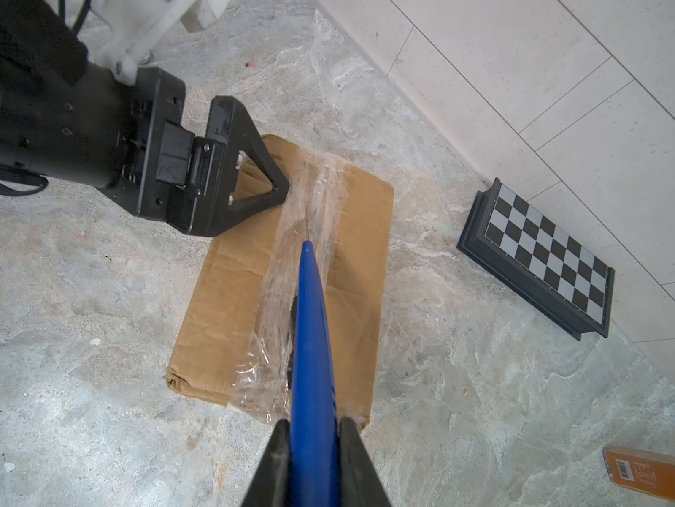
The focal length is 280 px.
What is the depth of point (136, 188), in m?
0.14
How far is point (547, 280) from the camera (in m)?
0.43
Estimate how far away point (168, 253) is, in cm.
33.2
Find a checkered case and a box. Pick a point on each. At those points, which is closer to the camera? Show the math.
Checkered case: pixel (510, 240), depth ~ 43.1 cm
Box: pixel (232, 354), depth ~ 17.2 cm
Comparison: 17.2 < 43.1
Closer to the camera: box
